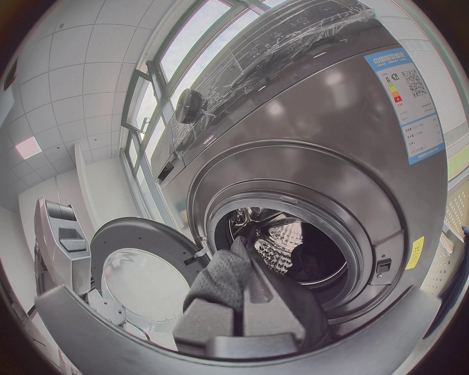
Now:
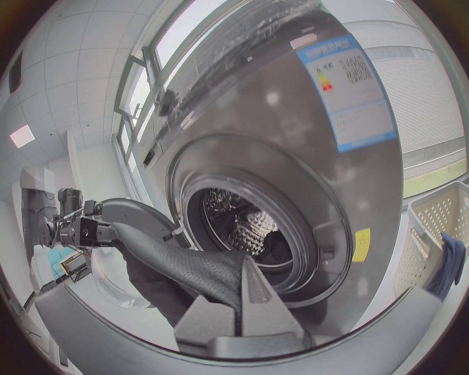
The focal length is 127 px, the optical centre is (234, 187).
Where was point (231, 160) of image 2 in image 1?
[285, 174]
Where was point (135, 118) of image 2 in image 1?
[142, 132]
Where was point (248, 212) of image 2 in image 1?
[270, 226]
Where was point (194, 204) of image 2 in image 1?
[221, 224]
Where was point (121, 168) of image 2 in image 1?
[130, 183]
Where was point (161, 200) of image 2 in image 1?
[180, 219]
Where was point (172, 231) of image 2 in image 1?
[194, 254]
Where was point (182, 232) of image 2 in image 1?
[205, 254]
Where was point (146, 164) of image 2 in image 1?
[161, 179]
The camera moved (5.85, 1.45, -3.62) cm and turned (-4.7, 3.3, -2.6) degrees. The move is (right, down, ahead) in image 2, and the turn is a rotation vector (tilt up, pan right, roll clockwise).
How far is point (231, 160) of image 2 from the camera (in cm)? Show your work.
In image 1: (285, 174)
Lens distortion: small
With the camera's turn undone = (285, 174) rotated by (4.7, -3.3, 2.6) degrees = (278, 166)
Parallax in x = 278 - 231 = 47 px
Pixels from centre = 278 - 234 = 44 px
Depth = (focal length * move right - pixels from centre * move ahead) / parallax = (127 * 5.85 - 44 * (-3.62)) / 47 = (742.95 - (-159.28)) / 47 = 902.23 / 47 = 19.2 cm
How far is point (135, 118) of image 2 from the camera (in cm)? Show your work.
In image 1: (142, 132)
Lens distortion: too large to triangulate
Depth: about 173.0 cm
